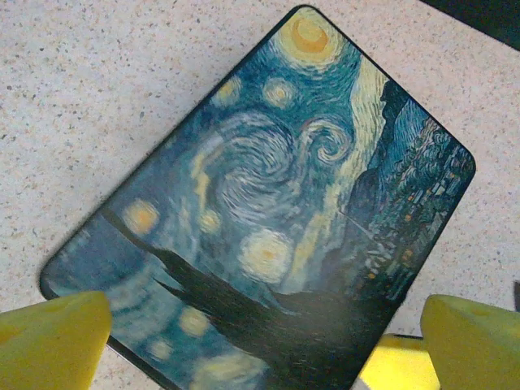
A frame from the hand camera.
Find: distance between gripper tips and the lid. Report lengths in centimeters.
10.1
